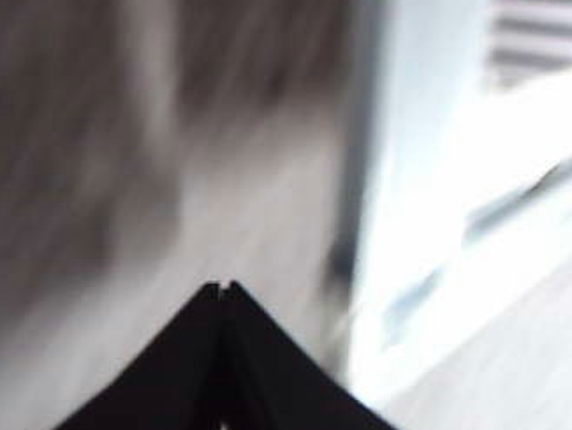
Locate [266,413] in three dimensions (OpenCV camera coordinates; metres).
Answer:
(-0.002, 0.022, 0.090)

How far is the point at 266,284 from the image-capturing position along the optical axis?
0.559 feet

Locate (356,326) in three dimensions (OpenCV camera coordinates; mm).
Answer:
(9, 15, 110)

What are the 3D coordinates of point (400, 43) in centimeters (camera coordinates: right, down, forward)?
(1.4, -2.2, 10.0)

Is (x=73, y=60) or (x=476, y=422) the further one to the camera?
(x=476, y=422)

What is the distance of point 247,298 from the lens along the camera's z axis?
4.87 inches

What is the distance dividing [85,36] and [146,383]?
5.0cm

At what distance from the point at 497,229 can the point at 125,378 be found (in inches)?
2.84

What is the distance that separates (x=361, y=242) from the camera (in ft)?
0.351

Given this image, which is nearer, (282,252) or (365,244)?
(365,244)

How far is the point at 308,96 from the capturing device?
16.2cm

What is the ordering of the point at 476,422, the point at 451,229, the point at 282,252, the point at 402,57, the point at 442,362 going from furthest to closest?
the point at 476,422 → the point at 442,362 → the point at 282,252 → the point at 451,229 → the point at 402,57

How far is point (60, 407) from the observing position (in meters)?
0.132

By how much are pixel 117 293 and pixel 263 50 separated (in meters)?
0.051

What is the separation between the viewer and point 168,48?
126 mm

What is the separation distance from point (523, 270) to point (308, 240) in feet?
0.150

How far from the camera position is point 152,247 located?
13.8 cm

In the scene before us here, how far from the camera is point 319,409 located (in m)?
0.091

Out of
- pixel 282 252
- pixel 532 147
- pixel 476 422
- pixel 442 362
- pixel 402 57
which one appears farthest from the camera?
pixel 476 422

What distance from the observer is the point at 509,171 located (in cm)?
14.4

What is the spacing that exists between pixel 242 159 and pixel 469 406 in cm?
18.6

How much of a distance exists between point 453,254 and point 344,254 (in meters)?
0.025

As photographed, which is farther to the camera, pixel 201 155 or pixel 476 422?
pixel 476 422
